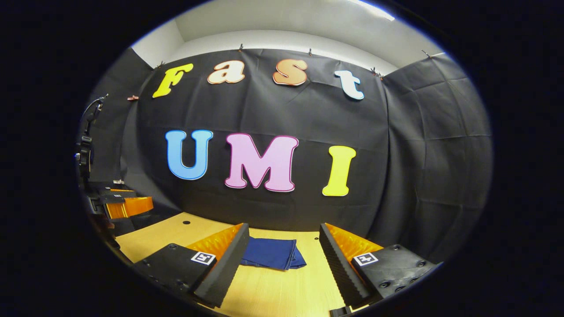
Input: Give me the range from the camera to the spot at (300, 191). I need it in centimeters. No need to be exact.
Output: 73
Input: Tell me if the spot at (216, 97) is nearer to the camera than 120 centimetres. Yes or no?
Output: Yes
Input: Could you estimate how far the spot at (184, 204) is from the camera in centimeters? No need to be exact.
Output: 74
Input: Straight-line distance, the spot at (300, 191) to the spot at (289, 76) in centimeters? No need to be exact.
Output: 80
